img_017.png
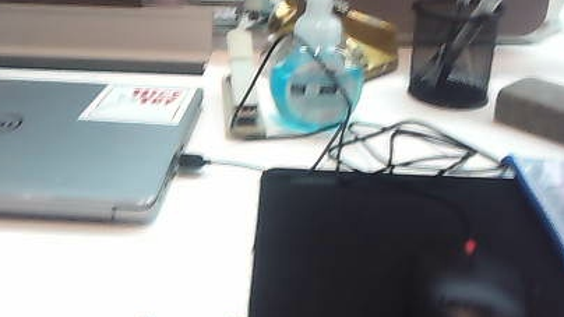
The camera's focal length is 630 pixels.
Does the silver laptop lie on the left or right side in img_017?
Left
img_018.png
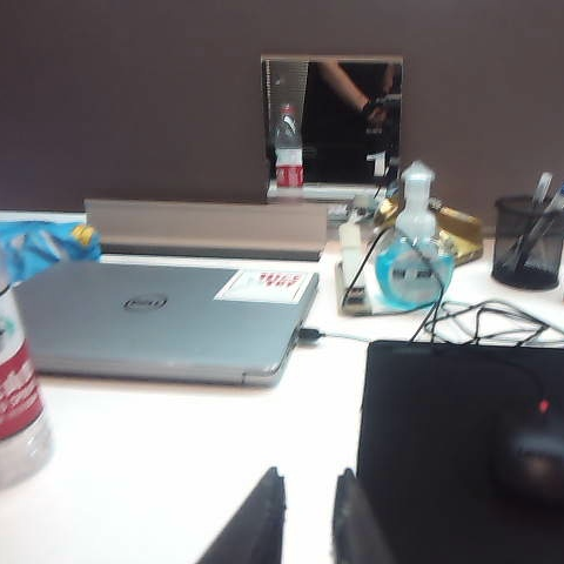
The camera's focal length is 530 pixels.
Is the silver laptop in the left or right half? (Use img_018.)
Left
